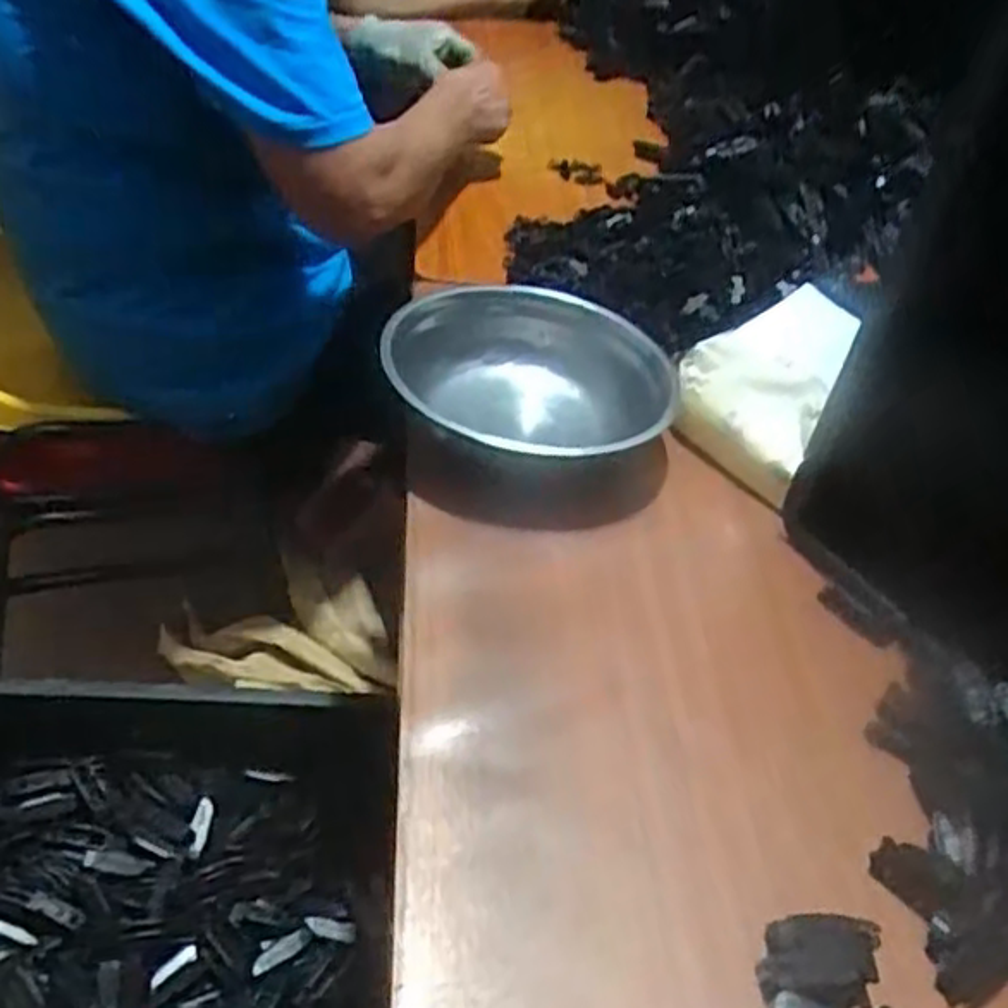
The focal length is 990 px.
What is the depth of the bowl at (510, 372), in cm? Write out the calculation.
Endpoints: (379, 353), (679, 391)
Real size ≈ 21.9 cm
Size in the image = sqrt((679 - 379)^2 + (391 - 353)^2) = 302 px
Distance from the camera = focal length * real size / size in the image = 990 * 21.9 / 302 = 71.8 cm
